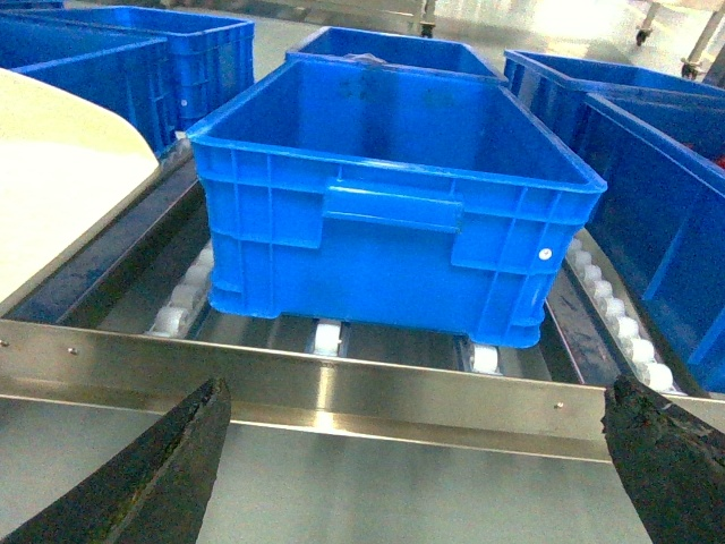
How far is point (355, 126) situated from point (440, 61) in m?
0.498

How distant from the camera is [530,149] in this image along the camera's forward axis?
1.677ft

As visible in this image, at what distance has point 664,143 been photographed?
0.481 m

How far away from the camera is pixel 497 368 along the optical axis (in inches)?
16.31

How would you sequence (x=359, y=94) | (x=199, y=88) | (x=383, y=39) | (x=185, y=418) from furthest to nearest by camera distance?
(x=383, y=39)
(x=199, y=88)
(x=359, y=94)
(x=185, y=418)

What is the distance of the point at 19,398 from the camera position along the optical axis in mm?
398

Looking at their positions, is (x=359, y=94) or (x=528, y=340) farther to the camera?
(x=359, y=94)

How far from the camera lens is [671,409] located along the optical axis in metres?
0.082

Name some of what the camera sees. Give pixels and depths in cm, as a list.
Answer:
- big blue crate (384, 204): 33.0 cm

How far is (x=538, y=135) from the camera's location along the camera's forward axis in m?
0.485

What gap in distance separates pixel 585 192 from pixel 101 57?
601 millimetres

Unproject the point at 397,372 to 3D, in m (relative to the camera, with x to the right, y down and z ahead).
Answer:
(0.027, 0.070, 0.362)

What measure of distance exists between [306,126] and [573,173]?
0.486 m

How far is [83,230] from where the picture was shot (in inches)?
10.49

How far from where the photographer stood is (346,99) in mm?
719

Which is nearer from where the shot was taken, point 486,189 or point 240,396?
point 486,189

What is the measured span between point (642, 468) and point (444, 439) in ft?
1.098

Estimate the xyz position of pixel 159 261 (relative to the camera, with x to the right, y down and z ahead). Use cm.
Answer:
(-24.5, -2.9, 54.1)
